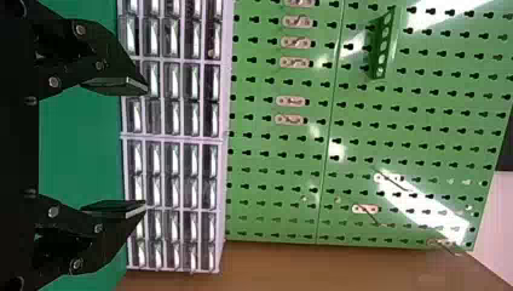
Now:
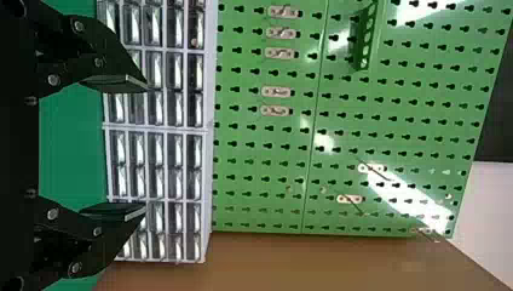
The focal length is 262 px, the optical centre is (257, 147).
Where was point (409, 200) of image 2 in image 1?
[427, 211]
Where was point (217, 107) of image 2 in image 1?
[231, 116]
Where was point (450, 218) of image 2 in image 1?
[471, 230]
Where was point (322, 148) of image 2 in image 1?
[337, 157]
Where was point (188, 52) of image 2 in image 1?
[204, 63]
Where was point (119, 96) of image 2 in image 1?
[137, 106]
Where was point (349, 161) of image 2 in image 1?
[364, 171]
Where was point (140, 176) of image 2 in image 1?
[157, 185]
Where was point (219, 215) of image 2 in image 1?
[233, 224]
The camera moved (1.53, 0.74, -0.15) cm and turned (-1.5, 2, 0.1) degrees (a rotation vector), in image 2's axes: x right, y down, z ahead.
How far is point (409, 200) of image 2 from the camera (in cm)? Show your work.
Same point in image 1: (427, 211)
Lens distortion: small
With the camera's turn undone = (427, 211) rotated by (1.5, -2, -0.1) degrees = (413, 202)
Shift in x = 413 - 409 = 4 px, too small to triangulate
Estimated depth ≈ 88.4 cm
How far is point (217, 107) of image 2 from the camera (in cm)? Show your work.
Same point in image 1: (231, 116)
Lens distortion: small
With the camera's turn undone = (231, 116) rotated by (1.5, -2, -0.1) degrees = (222, 109)
Shift in x = 222 - 217 = 5 px, too small to triangulate
Estimated depth ≈ 78.8 cm
